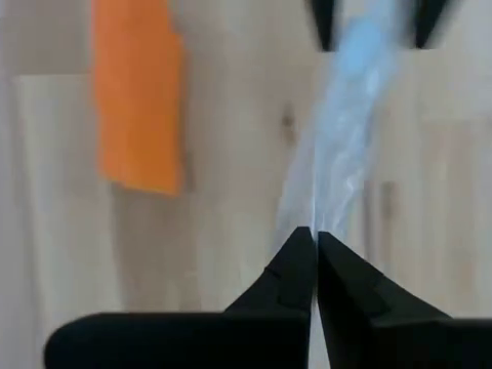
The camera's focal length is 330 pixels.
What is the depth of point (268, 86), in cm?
22.4
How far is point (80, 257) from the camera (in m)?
0.216
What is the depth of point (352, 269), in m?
0.076
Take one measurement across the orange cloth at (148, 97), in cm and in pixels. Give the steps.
Actual span ~ 5.1 cm
Edges: (95, 97), (181, 97)
Span in pixels = 181 - 95 = 86 px
